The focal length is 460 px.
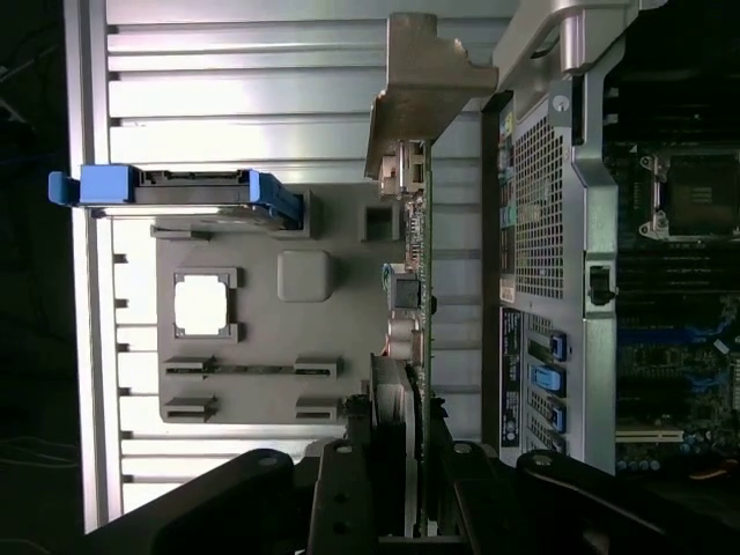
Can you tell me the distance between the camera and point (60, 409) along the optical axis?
1283mm

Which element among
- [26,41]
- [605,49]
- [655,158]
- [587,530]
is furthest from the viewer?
[26,41]

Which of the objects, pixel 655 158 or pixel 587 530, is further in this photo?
pixel 655 158

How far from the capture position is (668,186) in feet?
1.210

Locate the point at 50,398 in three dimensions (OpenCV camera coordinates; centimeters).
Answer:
(-90.8, 32.8, 128.3)

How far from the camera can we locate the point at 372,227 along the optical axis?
1.204ft

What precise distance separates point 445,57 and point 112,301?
0.396 m

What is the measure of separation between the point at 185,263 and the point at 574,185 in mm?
310

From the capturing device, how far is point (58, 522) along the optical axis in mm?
1303

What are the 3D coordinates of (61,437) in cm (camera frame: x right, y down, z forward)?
(-87.8, 44.2, 128.6)

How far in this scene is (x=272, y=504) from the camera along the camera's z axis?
0.096m

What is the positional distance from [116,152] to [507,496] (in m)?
0.430

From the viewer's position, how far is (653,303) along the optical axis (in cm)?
37.4

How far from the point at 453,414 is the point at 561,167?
23.5cm

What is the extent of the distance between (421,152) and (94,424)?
1.360 feet

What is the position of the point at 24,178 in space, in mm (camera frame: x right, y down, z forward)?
(-965, -294, 1263)

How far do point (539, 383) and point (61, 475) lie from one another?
149.9 cm

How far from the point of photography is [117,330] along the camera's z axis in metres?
0.407

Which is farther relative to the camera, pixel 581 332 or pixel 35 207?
pixel 35 207

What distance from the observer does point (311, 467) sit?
10.8cm

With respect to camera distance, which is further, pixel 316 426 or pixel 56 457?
pixel 56 457

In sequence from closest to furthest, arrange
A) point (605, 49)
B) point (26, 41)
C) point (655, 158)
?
1. point (605, 49)
2. point (655, 158)
3. point (26, 41)

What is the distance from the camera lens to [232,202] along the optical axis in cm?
24.3
